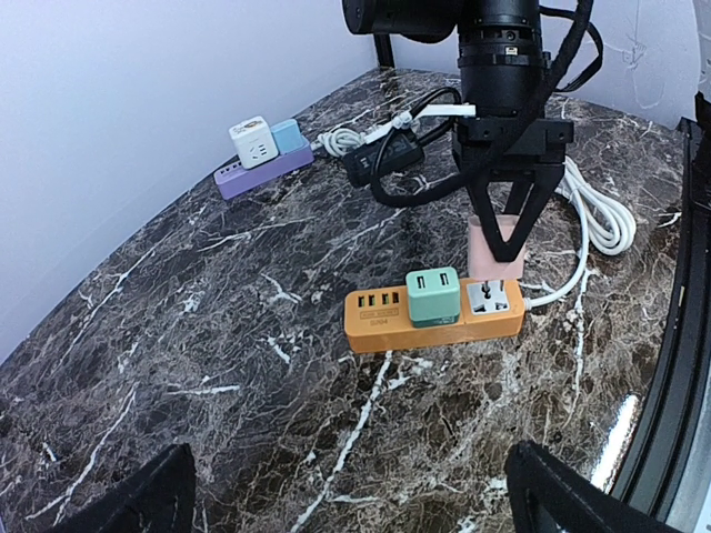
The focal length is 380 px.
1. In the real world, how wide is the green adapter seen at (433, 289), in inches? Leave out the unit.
1.6
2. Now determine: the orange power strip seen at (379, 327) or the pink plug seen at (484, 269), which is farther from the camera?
orange power strip
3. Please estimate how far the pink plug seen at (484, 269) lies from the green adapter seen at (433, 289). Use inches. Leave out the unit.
1.6
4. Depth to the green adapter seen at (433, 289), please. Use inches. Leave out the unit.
11.0
